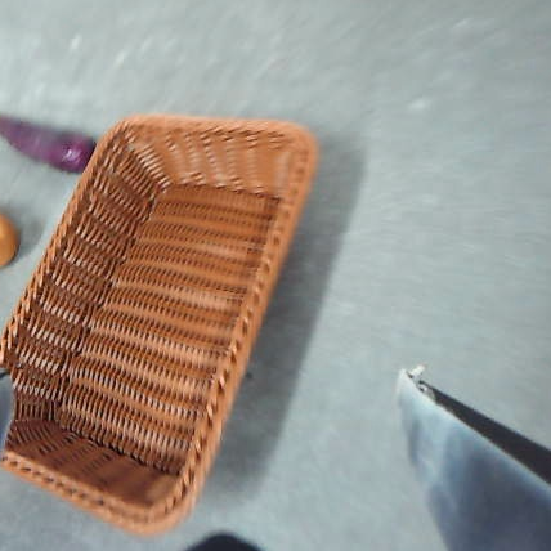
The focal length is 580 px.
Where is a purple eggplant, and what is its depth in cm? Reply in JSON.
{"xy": [67, 149], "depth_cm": 53.3}
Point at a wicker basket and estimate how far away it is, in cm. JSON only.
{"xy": [124, 346], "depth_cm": 44.6}
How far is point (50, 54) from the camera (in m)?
0.666
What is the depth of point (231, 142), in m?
0.442
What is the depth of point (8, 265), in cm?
54.4
